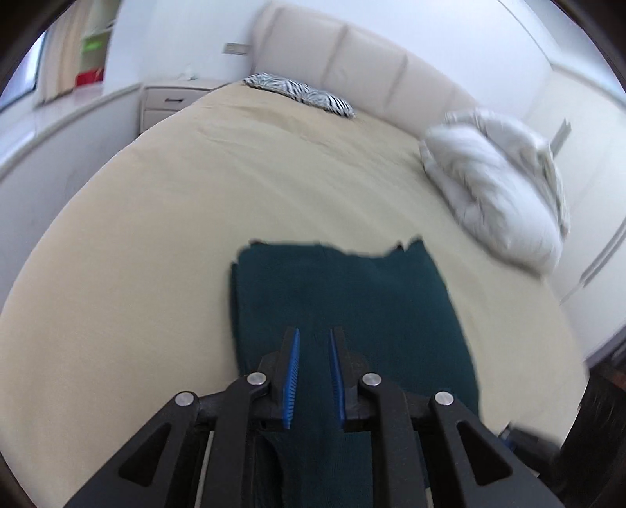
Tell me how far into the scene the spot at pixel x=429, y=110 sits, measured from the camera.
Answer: I'd estimate 1282 mm.
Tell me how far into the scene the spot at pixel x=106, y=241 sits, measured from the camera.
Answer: I'd estimate 183 mm.
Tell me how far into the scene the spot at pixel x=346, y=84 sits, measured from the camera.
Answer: I'd estimate 1238 mm.
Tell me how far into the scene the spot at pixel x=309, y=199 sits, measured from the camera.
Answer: I'd estimate 353 mm.
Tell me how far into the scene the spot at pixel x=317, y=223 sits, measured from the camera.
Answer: I'd estimate 320 mm.
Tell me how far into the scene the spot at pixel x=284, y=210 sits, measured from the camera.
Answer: I'd estimate 313 mm.
